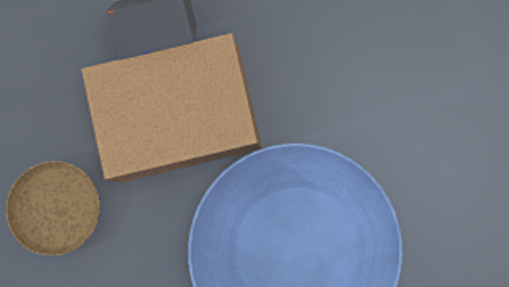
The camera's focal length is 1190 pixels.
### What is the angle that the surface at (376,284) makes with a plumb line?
~35°

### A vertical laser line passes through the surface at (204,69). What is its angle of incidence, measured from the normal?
~0°

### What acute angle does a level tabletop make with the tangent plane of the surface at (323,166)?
~56°

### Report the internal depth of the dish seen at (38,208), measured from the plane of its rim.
~1 centimetre

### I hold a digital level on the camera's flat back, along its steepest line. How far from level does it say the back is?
~5°

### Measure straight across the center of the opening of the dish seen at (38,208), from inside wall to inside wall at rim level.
~8 centimetres

